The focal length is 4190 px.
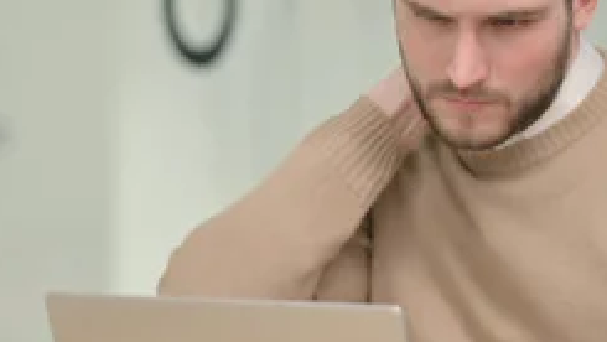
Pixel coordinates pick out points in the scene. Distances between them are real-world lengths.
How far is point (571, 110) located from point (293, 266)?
32cm

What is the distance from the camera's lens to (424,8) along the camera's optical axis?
150 inches

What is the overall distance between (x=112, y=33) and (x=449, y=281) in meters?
2.11

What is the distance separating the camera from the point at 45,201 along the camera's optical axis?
601cm

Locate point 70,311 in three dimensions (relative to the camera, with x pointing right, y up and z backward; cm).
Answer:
(-19, -11, -339)

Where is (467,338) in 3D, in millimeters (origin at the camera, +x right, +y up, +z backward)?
(159, -163, -4075)

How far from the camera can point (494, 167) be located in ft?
13.4

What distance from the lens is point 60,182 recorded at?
6040 mm

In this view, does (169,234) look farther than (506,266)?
Yes

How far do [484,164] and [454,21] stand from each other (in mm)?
334

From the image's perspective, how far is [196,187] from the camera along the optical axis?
253 inches

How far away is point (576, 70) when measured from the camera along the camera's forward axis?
404cm

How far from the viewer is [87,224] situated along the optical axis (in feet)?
20.1

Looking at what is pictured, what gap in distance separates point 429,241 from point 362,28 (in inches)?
117

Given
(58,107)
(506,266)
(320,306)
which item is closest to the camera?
(320,306)

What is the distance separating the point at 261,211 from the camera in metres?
4.16

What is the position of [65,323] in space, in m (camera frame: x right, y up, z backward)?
(-0.19, -0.12, -3.40)

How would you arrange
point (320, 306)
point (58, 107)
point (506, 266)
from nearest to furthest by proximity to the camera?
point (320, 306) → point (506, 266) → point (58, 107)

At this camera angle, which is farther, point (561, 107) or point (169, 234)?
point (169, 234)

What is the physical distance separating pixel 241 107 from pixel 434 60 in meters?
2.78

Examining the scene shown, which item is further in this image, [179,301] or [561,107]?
[561,107]

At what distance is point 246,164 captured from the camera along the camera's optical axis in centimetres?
661

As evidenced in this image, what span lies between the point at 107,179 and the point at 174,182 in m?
0.24
